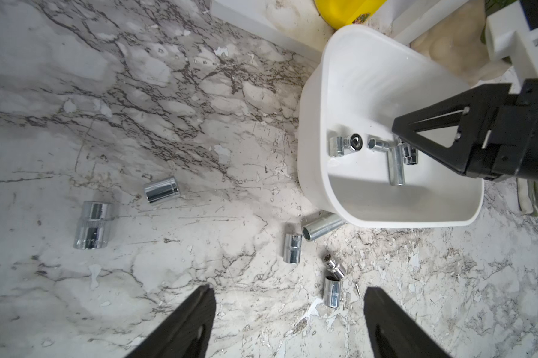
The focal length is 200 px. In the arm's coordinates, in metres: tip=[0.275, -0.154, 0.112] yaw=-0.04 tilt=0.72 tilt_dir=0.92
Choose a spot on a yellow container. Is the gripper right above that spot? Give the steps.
Yellow container: at (340, 11)
Where the gripper would land: (238, 250)
Offset right in the image: about 0.084 m
Offset up in the image: about 0.219 m
Image right, in the arm's axes = (cos(yaw), sin(yaw)) = (cos(-0.04), sin(-0.04)) = (0.999, -0.040)
Image up, in the arm's axes = (-sin(yaw), cos(yaw)) = (0.040, 0.999)
Move = offset right * image right + offset up * image up = 0.084 * (0.999, -0.040) + 0.219 * (0.040, 0.999) = (0.093, 0.215) m
Target = tip + move = (0.275, -0.154) + (0.093, 0.215) = (0.368, 0.061) m
Distance to move = sqrt(0.093^2 + 0.215^2) = 0.234 m
Lined up (within 0.02 m)? 0.234 >= 0.02, so no
